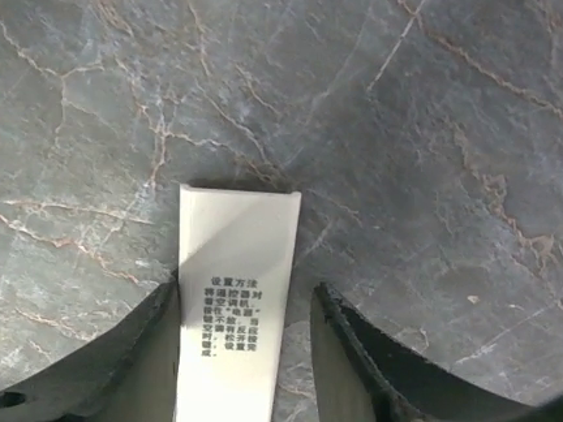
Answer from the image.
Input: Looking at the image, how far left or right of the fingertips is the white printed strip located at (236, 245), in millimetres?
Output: left by 2 millimeters
